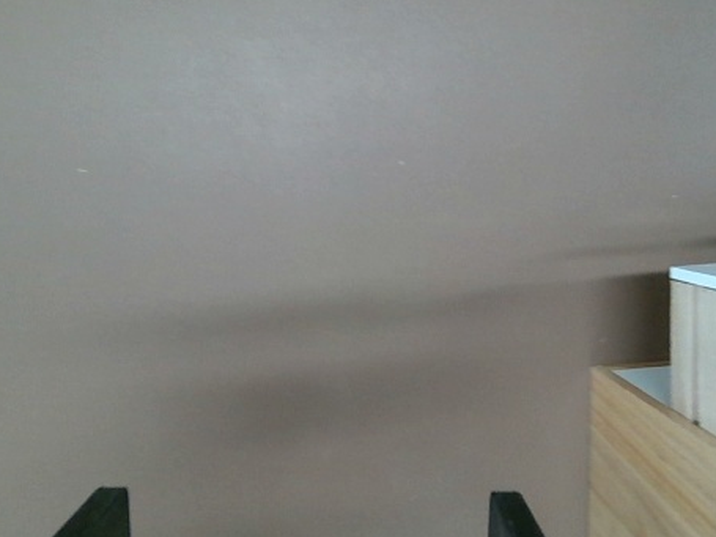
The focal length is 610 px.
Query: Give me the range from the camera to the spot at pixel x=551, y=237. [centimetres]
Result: 56.4 cm from the camera.
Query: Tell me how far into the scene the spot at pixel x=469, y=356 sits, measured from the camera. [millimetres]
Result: It's roughly 576 mm from the lens.
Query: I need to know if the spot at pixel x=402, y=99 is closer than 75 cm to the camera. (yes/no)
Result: yes
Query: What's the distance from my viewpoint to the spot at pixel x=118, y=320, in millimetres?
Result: I'd say 545 mm.
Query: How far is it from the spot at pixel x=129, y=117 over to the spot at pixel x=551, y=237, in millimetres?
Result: ~389 mm
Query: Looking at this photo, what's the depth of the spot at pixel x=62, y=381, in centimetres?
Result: The depth is 55.0 cm.
